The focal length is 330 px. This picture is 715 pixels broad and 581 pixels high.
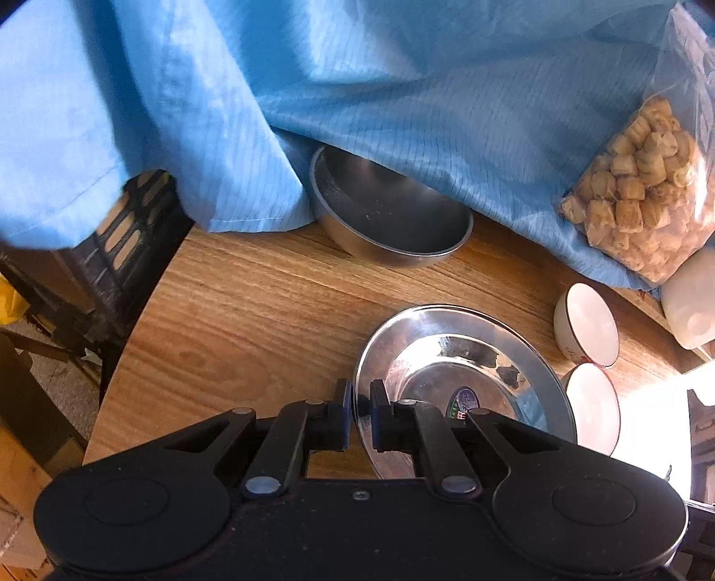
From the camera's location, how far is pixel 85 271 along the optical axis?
155 millimetres

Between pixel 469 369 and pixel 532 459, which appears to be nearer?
pixel 532 459

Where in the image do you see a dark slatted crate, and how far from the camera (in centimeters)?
(134, 223), 19.6 centimeters

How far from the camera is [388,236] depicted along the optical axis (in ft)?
0.817

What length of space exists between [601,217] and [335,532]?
29.1 cm

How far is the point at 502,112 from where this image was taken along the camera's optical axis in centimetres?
23.1

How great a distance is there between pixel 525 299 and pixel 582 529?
0.276m

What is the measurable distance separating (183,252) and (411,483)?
21.0 cm

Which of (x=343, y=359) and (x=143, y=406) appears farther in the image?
(x=343, y=359)

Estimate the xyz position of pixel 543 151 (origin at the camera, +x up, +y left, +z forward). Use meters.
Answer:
(0.141, -0.165, 0.247)

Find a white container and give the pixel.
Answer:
[693,299]

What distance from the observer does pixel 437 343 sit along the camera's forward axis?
196mm

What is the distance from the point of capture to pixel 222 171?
0.153m

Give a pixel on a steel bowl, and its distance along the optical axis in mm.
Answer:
(389, 214), 261 mm

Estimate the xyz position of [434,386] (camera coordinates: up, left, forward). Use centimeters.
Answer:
(-4.7, -4.3, 18.9)

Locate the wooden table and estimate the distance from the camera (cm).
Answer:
(233, 304), 20.2 cm

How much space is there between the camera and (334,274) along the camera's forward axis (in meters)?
0.237

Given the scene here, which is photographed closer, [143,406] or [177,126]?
[177,126]

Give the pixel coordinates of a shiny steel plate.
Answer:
(465, 358)

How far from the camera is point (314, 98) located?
202 millimetres

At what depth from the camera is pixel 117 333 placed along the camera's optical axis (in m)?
0.202

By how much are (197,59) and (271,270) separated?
148 millimetres

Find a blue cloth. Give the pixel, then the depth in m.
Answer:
[358, 98], 0.215 m
